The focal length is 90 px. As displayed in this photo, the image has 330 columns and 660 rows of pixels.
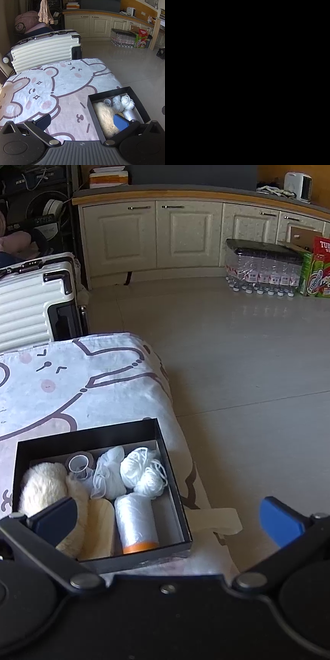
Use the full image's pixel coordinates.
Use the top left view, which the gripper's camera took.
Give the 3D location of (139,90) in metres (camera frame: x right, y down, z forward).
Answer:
(0.485, 0.053, 0.703)

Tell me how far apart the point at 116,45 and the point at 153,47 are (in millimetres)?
940

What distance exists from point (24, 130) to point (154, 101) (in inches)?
34.07

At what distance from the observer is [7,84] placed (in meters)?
0.500

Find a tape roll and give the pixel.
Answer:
[107,101]

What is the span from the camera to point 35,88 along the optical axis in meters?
0.466

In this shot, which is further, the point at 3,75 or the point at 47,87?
the point at 3,75

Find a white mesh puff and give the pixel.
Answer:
(117, 102)

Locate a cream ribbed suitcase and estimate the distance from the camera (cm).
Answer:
(44, 49), 54.0 cm

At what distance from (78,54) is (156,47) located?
2274 mm

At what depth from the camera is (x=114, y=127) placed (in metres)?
0.252

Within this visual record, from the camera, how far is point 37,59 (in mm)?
566

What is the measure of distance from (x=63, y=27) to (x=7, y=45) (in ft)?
2.874

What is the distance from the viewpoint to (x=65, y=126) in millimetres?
325

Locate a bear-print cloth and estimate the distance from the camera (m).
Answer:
(41, 88), 0.462 m

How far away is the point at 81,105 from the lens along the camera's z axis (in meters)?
0.392

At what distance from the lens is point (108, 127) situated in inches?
10.13

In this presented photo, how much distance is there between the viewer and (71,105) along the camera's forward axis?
0.393m

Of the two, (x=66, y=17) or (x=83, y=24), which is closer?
(x=66, y=17)

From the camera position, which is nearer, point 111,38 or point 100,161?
point 100,161

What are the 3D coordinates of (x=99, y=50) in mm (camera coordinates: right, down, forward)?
(229, -441, 1216)

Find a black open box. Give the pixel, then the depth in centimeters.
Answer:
[109,92], 37.2 centimeters
